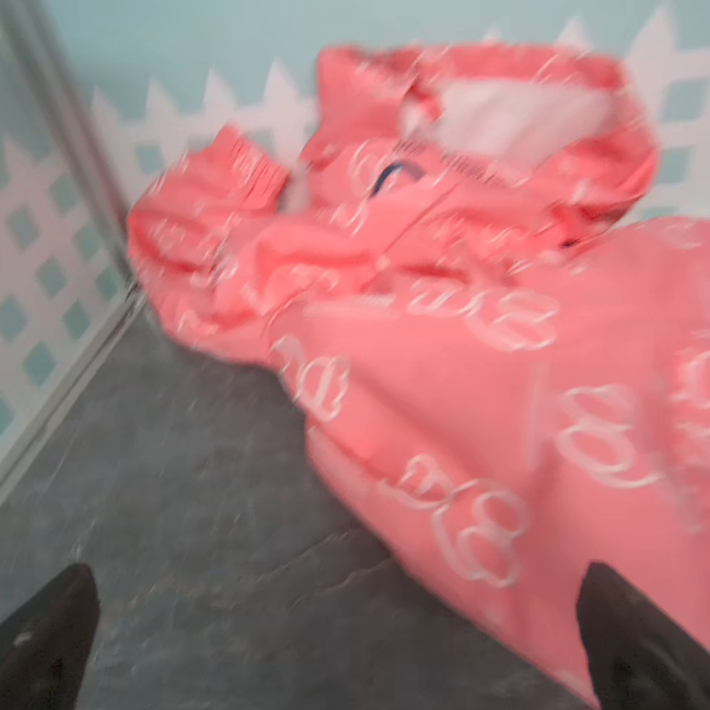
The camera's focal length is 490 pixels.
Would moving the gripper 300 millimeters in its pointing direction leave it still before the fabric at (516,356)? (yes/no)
no

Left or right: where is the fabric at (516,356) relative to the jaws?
Right, no doubt.

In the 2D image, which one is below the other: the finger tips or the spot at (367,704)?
The spot at (367,704) appears below the finger tips in the 2D image.

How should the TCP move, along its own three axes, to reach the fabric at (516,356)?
Move the gripper 86 millimeters to the right, 26 millimeters down and 130 millimeters forward.

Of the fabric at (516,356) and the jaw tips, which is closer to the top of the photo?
The fabric at (516,356) is nearer the top of the photo than the jaw tips.

